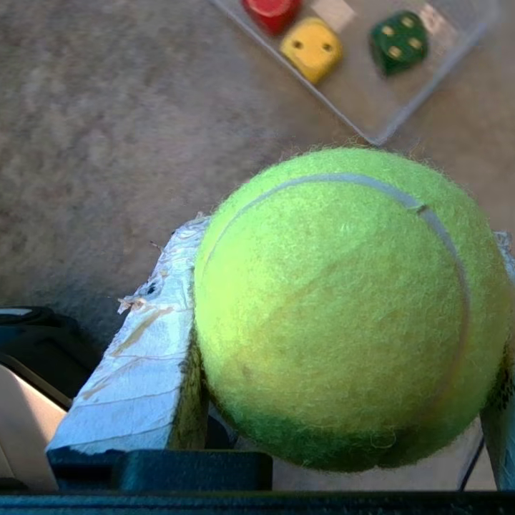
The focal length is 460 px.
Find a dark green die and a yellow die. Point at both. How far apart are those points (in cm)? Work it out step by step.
Dark green die: at (399, 41), depth ≈ 46.4 cm
Yellow die: at (312, 47), depth ≈ 46.8 cm
Offset across the image ≈ 8.9 cm
Depth offset = 46.8 - 46.4 = 0.4 cm
Distance = sqrt(offset across the image^2 + depth offset^2) = sqrt(8.9^2 + 0.4^2) = 8.9 cm
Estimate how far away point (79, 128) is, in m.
0.539
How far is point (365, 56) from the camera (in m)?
0.515
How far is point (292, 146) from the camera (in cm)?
53.9
